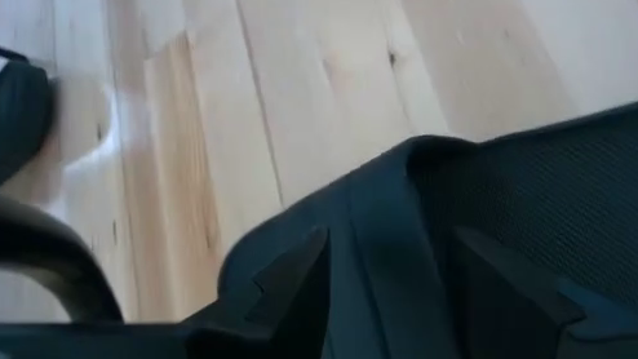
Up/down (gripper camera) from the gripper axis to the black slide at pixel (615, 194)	Up.
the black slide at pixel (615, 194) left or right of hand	Right.
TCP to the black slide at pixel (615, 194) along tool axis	1 centimetre.
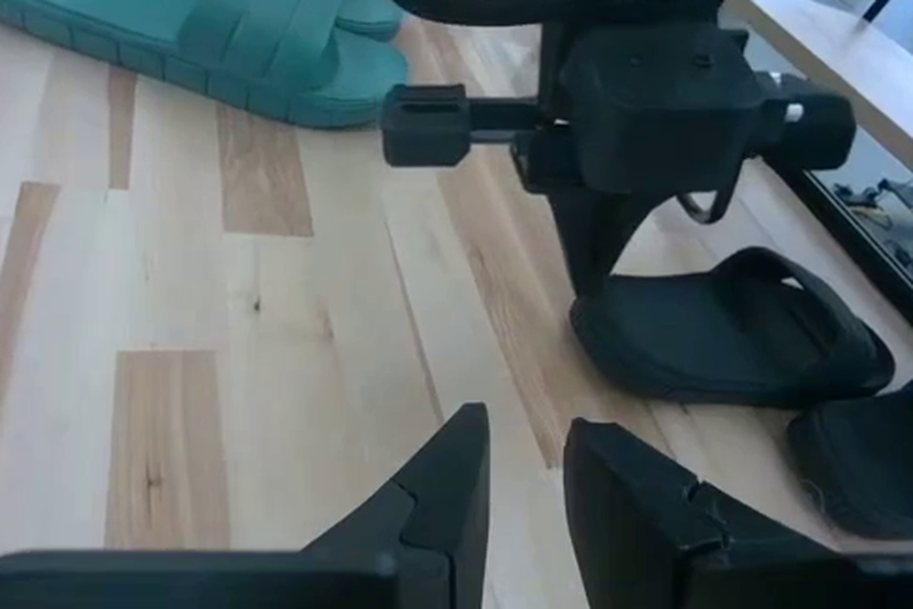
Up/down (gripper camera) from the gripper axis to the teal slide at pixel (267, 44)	Up.
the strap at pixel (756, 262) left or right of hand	Right.
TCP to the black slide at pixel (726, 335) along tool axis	25 centimetres.
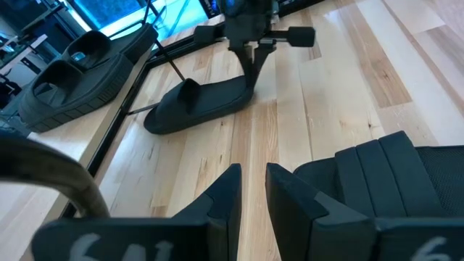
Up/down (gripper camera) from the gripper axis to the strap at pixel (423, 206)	Down.
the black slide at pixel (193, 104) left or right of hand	Left.
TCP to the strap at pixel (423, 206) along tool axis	5 centimetres.
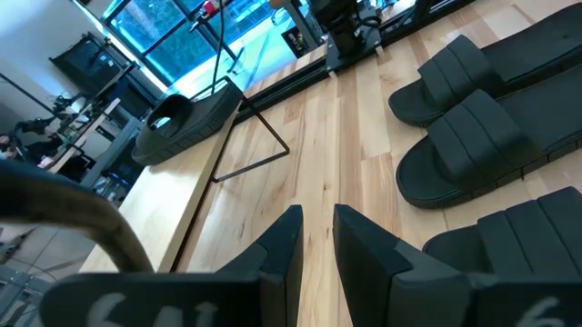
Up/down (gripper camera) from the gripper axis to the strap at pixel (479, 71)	Up.
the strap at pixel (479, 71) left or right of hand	Right.
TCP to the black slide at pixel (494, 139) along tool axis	16 centimetres.
